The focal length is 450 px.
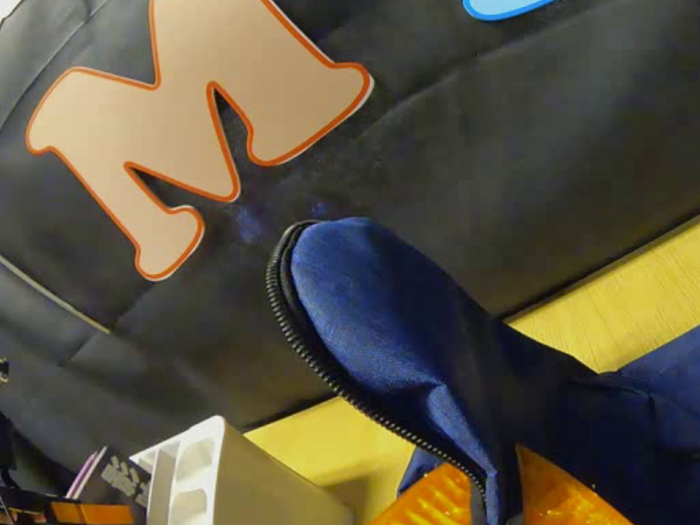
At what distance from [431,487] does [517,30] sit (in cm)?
41.6

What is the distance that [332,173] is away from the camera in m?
0.436

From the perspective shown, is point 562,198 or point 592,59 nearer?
point 592,59

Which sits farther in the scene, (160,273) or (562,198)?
(160,273)

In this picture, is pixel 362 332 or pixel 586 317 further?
pixel 586 317

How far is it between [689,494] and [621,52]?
438mm

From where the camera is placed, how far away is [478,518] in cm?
9.0

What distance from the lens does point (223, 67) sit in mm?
395

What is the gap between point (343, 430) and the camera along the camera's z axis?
1.907ft

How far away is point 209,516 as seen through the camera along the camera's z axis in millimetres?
285

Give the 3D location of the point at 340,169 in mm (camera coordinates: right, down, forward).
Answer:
(-13, -104, 433)

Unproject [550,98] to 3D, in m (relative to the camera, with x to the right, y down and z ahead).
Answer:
(0.182, -0.184, 0.363)

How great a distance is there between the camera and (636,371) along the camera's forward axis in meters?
0.265

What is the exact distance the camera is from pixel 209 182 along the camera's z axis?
0.455m

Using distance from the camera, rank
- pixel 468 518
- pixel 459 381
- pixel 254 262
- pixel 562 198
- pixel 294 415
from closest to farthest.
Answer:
pixel 468 518
pixel 459 381
pixel 562 198
pixel 254 262
pixel 294 415

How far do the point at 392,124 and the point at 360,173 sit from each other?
2.50 inches

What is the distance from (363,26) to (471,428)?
0.399 m

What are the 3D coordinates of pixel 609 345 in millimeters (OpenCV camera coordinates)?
(238, 91, 348)

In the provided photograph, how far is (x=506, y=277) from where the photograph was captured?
1.536ft

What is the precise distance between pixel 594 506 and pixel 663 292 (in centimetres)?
36.2

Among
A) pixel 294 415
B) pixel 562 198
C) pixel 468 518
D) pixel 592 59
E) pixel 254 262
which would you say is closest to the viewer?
pixel 468 518

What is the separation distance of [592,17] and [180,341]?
0.672 meters

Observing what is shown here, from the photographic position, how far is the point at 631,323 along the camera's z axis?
347 millimetres
